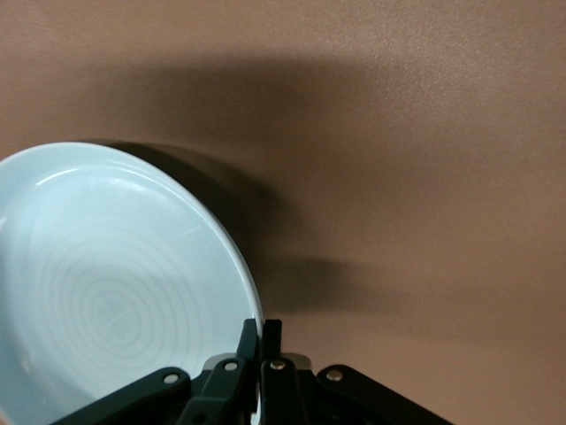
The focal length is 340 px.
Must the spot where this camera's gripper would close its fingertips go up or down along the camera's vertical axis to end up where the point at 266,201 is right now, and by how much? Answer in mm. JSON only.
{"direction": "up", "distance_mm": 66}

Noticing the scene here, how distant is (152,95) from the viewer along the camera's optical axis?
0.15 meters

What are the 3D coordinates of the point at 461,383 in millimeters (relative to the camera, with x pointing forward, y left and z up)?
(185, -96, -93)

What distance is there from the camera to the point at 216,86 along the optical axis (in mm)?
146

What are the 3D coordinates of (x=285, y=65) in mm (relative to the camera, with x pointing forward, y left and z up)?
(140, 0, 61)

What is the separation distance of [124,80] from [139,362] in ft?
0.49

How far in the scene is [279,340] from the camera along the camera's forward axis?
14.0cm

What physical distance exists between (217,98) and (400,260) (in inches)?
4.42

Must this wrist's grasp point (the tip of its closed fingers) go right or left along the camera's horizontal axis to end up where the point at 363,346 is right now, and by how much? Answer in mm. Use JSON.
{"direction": "right", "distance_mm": 53}

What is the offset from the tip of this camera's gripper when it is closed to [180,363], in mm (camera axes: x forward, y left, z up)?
(21, 46, -21)

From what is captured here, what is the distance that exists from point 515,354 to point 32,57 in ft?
0.89

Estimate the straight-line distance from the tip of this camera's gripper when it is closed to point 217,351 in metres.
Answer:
0.03

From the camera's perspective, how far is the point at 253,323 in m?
0.15

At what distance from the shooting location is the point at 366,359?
0.611ft

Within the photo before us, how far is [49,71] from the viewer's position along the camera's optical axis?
0.15m

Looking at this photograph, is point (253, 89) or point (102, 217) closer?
point (253, 89)

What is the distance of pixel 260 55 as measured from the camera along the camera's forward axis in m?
0.14

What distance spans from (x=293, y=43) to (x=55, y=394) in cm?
23.5

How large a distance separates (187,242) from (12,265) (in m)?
0.11

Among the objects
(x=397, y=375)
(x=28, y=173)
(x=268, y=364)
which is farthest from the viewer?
(x=397, y=375)

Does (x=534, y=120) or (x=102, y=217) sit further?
(x=102, y=217)

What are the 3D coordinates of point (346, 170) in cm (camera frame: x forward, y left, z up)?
(15.2, -2.7, 1.9)

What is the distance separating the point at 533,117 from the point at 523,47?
27 mm

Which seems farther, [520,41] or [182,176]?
[182,176]

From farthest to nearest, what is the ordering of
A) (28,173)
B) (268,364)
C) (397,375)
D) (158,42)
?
(397,375) → (28,173) → (158,42) → (268,364)

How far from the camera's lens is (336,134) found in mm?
147

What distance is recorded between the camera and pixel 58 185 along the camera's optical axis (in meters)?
0.17
